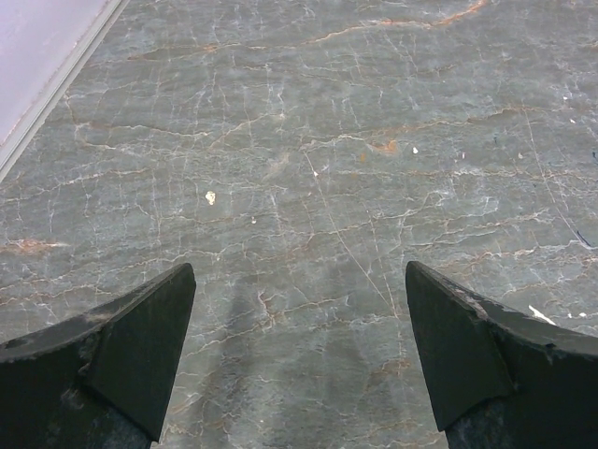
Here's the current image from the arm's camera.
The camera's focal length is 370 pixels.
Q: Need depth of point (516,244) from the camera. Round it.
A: 9 inches
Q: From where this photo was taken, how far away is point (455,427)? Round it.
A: 4 inches
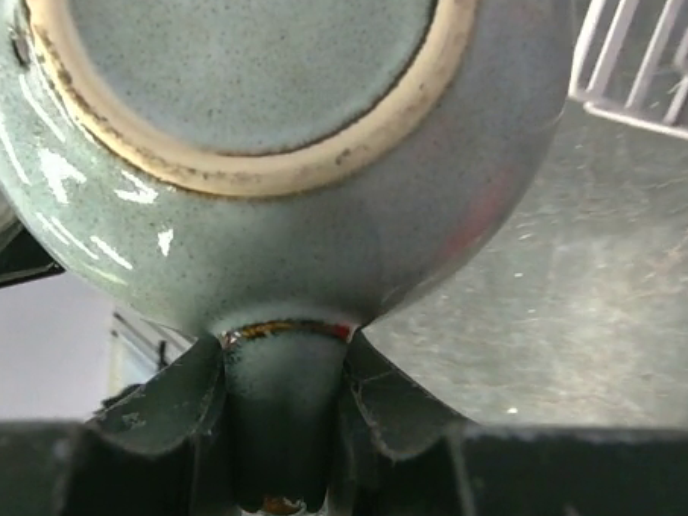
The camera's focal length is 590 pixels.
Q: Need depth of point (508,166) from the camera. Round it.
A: 3 inches
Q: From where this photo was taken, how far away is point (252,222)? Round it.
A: 3 inches
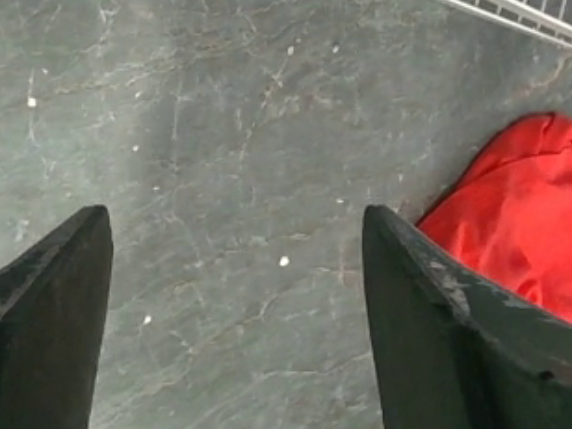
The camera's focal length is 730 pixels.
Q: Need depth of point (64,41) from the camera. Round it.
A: 12 inches
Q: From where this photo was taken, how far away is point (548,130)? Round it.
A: 24 inches
